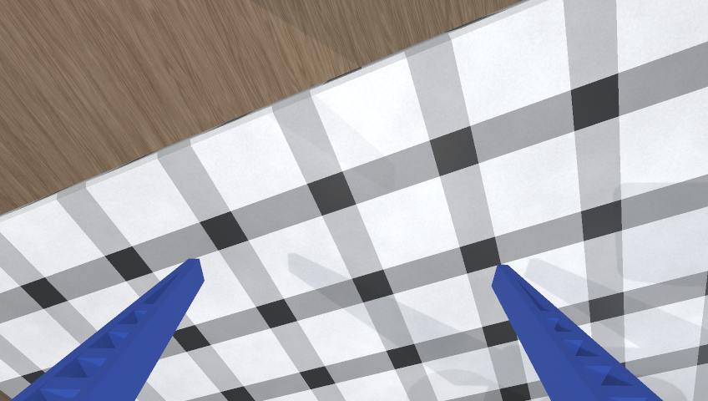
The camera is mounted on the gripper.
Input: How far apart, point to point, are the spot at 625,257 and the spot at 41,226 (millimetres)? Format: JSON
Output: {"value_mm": 256}
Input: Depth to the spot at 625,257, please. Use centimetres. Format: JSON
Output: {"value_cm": 13.7}
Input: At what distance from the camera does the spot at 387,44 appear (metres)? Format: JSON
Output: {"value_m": 0.773}
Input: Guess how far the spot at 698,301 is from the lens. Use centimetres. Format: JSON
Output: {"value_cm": 14.7}
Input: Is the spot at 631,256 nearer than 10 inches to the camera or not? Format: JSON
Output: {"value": true}
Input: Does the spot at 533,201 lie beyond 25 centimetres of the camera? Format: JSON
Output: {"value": false}
